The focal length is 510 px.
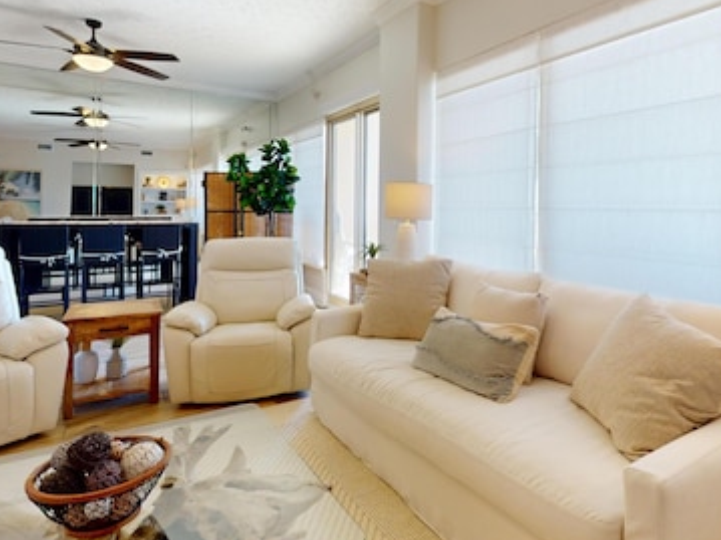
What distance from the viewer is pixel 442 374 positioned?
217cm

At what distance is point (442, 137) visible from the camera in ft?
12.6

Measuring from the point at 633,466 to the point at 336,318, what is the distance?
2011mm

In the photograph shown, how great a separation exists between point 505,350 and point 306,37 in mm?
4061

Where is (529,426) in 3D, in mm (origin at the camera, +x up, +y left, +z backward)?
(-535, -585, -1682)

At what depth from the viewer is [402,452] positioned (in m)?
2.14

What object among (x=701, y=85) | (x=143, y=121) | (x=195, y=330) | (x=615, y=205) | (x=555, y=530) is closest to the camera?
(x=555, y=530)

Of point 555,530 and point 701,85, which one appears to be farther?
point 701,85

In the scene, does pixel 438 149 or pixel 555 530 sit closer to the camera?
pixel 555 530

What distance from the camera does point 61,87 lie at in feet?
22.7

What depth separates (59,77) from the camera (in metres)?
6.71

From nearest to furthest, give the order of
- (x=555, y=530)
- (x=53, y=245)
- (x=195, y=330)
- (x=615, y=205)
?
(x=555, y=530), (x=615, y=205), (x=195, y=330), (x=53, y=245)

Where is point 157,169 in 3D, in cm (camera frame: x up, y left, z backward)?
(149, 291, -791)

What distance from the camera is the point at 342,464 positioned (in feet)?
8.27

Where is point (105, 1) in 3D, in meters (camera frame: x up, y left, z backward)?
(2.18, 2.02, -4.36)

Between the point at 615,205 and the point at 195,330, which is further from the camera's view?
the point at 195,330

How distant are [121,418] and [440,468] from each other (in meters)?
2.11

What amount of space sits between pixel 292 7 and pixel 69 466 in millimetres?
3938

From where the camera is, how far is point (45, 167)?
745 cm

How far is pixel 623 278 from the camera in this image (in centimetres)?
244

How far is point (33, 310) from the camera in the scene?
646 centimetres

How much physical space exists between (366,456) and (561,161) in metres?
1.93

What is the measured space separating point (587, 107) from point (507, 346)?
1494 millimetres
